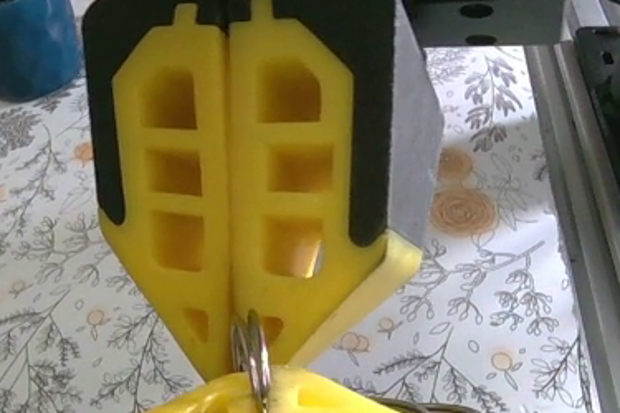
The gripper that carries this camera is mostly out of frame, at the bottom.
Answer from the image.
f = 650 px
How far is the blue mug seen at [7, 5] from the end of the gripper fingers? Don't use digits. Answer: forty-two centimetres
